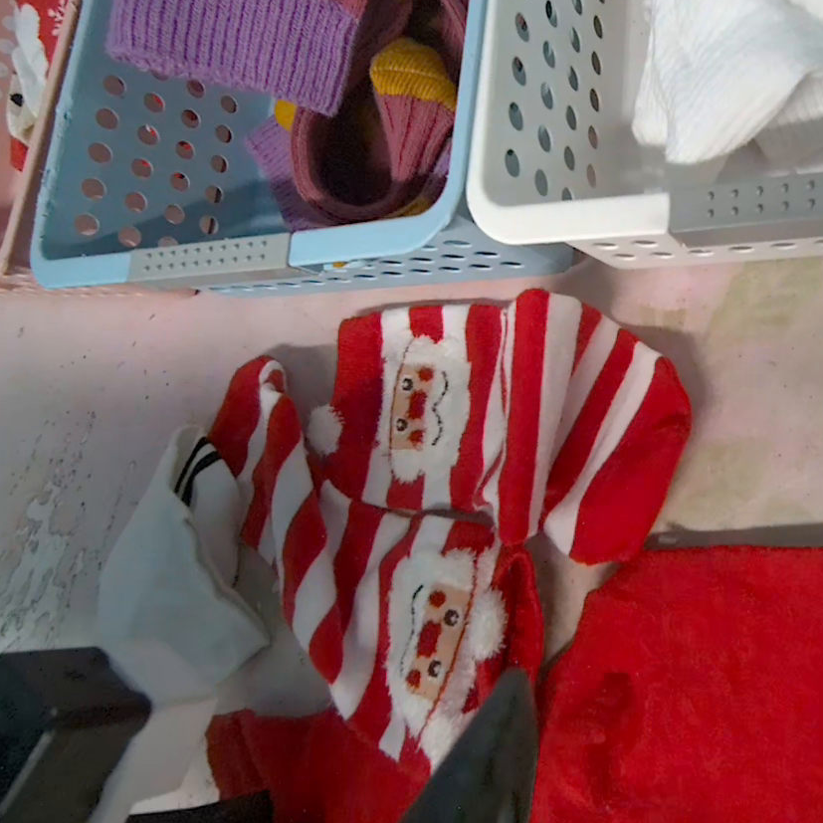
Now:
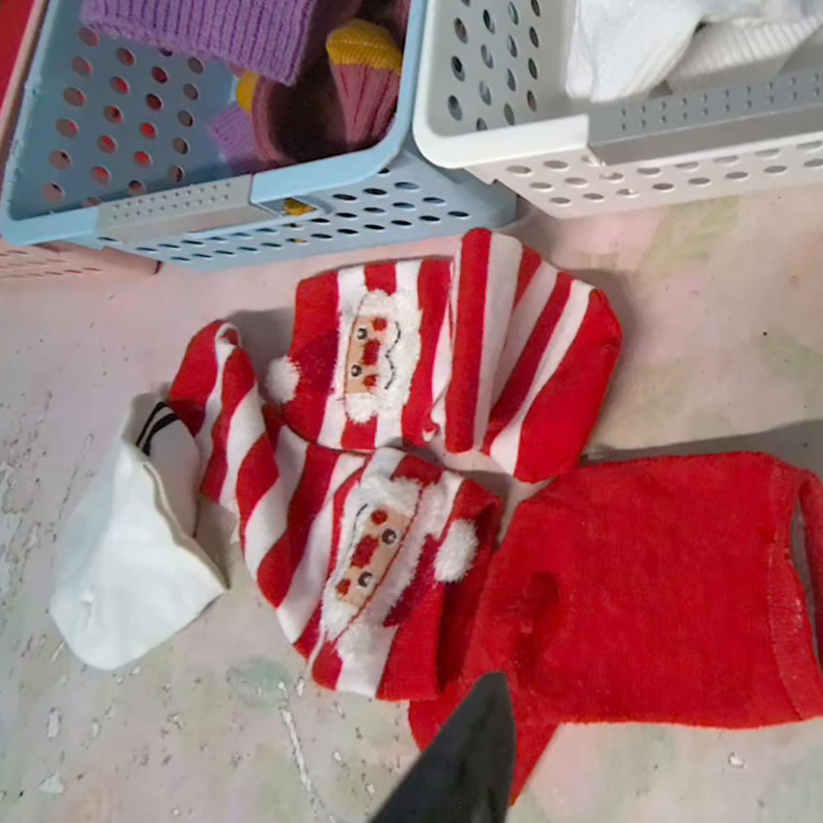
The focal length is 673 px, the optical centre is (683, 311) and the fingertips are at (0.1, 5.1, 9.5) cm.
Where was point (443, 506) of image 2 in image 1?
[485, 571]
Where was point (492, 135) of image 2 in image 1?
[556, 209]
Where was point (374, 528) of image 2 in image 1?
[435, 612]
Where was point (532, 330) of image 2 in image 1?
[589, 396]
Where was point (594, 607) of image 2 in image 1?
[672, 716]
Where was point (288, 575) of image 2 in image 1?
[338, 643]
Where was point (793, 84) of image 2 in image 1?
out of view
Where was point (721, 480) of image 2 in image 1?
[813, 582]
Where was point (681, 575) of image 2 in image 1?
[768, 685]
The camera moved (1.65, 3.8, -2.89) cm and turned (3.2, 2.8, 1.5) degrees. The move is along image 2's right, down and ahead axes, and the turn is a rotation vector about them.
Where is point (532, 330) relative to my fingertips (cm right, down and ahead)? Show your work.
In image 1: (589, 396)
Lens distortion: small
Corrected for the turn = (589, 396) rotated by (-3.2, -2.8, -1.5) degrees = (557, 438)
Parallax in y = 438 - 330 = 108 px
Pixels from centre = 438 - 311 = 127 px
Depth = (focal length × move down - pixels from centre × move ahead) / parallax = (673 × 3.8 - 127 × (-2.89)) / 108 = (2557.4 - (-367.03)) / 108 = 2924.43 / 108 = 27.1 cm
Right of the camera = (x - centre x) × depth / focal length = (532 - 683) × 27.1 / 673 = -6.1 cm
Down from the camera = (y - centre y) × depth / focal length = (330 - 311) × 27.1 / 673 = 0.8 cm
Offset = (right, down, depth) - fingertips = (-6.1, 0.8, 27.1) - (0.1, 5.1, 9.5) = (-6.2, -4.3, 17.6) cm
Would the fingertips close on that exact spot? no
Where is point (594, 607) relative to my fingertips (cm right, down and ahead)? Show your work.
In image 1: (672, 716)
Lens distortion: small
Corrected for the turn = (672, 716) rotated by (-3.2, -2.8, -1.5) degrees = (650, 770)
Parallax in y = 770 - 607 = 163 px
Pixels from centre = 770 - 311 = 459 px
Depth = (focal length × move down - pixels from centre × move ahead) / parallax = (673 × 3.8 - 459 × (-2.89)) / 163 = (2557.4 - (-1326.51)) / 163 = 3883.91 / 163 = 23.8 cm
Right of the camera ≈ -3.2 cm
Down from the camera ≈ 9.8 cm
Offset = (right, down, depth) - fingertips = (-3.2, 9.8, 23.8) - (0.1, 5.1, 9.5) = (-3.3, 4.7, 14.3) cm
Would the fingertips close on that exact spot? no
